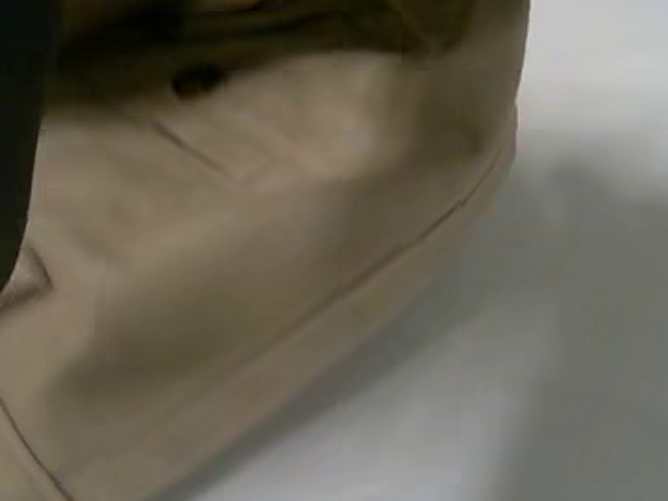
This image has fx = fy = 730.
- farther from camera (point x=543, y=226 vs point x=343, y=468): point x=543, y=226
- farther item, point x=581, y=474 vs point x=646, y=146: point x=646, y=146
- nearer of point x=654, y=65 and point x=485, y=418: point x=485, y=418
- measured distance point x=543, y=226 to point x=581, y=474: 117 mm
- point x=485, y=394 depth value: 278 mm
